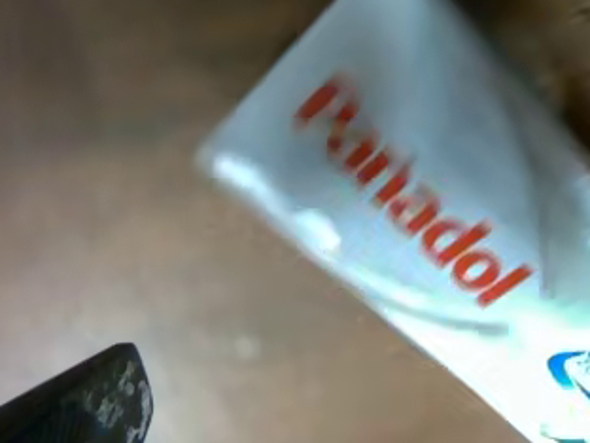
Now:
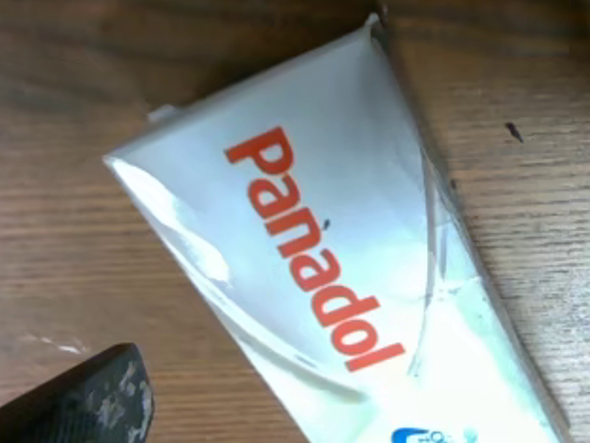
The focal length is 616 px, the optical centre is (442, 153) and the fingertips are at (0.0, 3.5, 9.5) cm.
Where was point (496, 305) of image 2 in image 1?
out of view
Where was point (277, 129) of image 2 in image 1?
[335, 76]
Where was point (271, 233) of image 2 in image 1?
[363, 184]
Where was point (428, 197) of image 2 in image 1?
[509, 103]
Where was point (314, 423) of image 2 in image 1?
[465, 365]
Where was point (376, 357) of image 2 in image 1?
[505, 286]
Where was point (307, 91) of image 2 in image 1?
[353, 27]
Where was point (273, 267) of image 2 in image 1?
[376, 219]
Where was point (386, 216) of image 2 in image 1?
[469, 136]
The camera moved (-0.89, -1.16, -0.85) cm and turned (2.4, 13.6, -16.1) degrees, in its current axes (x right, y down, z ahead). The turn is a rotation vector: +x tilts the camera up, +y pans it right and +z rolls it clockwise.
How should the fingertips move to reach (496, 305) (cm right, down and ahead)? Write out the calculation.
Same point in image 1: out of view, so can't triangulate
Depth ≈ 12.1 cm
Right of the camera = (x − centre x) × depth ÷ focal length = (496 − 442) × 12.1 ÷ 616 = 1.1 cm
Down from the camera = (y − centre y) × depth ÷ focal length = (305 − 153) × 12.1 ÷ 616 = 3.0 cm
From the fingertips = (right, down, depth) − fingertips = (1.1, 3.0, 12.1) − (0.0, 3.5, 9.5) = (1.1, -0.5, 2.6) cm
Would the fingertips close on that exact spot? no
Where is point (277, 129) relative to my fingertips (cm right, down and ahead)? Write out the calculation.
Same point in image 1: (335, 76)
Lens distortion: small
Without the rotation = (335, 76) rotated by (-2.4, -13.6, 16.1) degrees = (202, 48)
Parallax in y = 48 − 129 = -81 px
Pixels from centre = 48 − 153 = -105 px
Depth = (focal length × move down − pixels from centre × move ahead) ÷ parallax = (616 × (-1.16) − (-105) × (-0.85)) ÷ (-81) = (-714.56 − 89.25) ÷ (-81) = -803.81 ÷ (-81) = 9.9 cm
Right of the camera = (x − centre x) × depth ÷ focal length = (277 − 442) × 9.9 ÷ 616 = -2.7 cm
Down from the camera = (y − centre y) × depth ÷ focal length = (129 − 153) × 9.9 ÷ 616 = -0.4 cm
From the fingertips = (right, down, depth) − fingertips = (-2.7, -0.4, 9.9) − (0.0, 3.5, 9.5) = (-2.7, -3.9, 0.4) cm
Would the fingertips close on that exact spot? no
